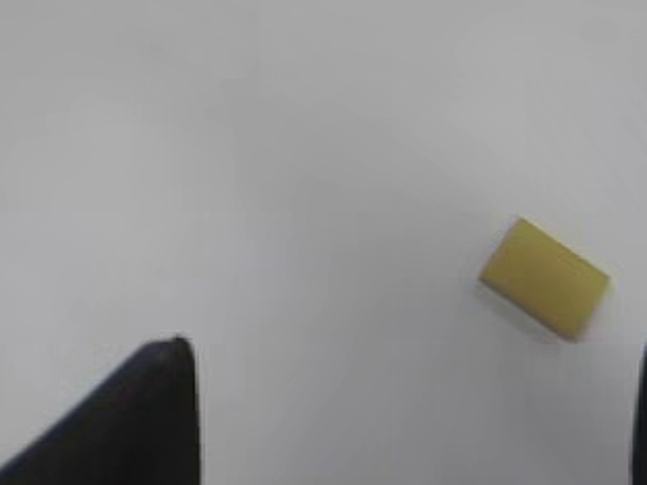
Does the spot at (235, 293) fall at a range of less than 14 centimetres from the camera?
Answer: no
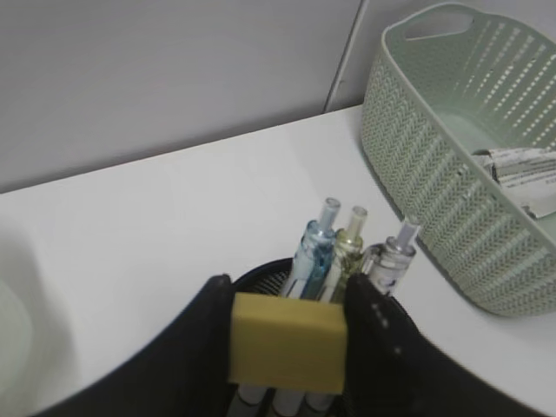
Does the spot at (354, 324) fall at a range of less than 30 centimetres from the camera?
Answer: yes
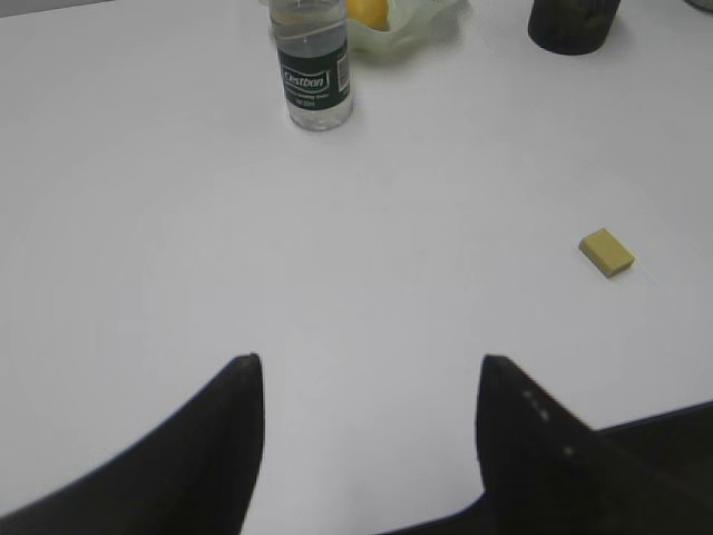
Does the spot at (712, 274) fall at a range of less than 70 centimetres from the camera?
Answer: yes
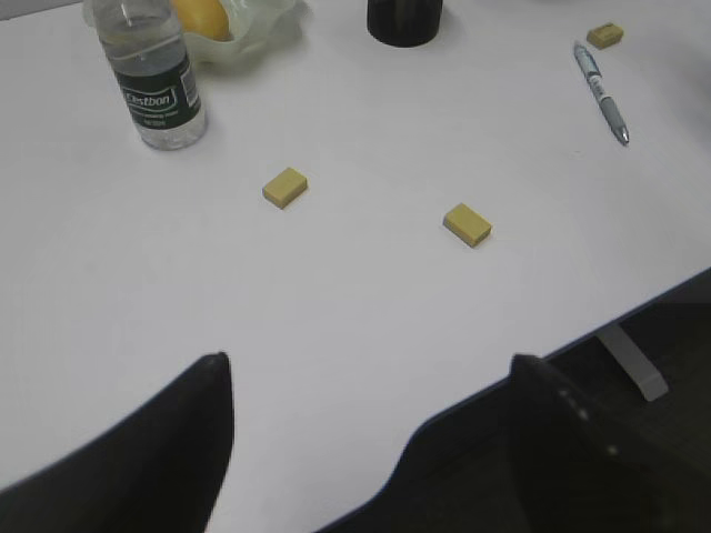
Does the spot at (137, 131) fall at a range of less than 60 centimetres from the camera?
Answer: yes
